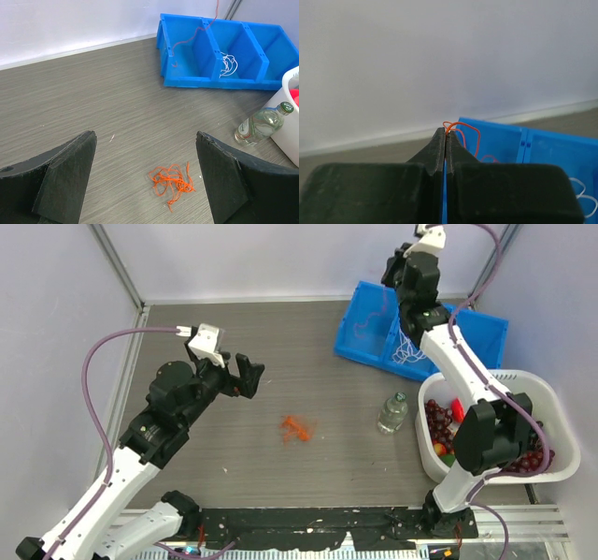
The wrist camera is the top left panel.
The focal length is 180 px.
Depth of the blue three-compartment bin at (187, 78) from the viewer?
53.9 cm

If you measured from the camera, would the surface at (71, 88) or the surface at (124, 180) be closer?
the surface at (124, 180)

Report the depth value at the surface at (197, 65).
64.4 cm

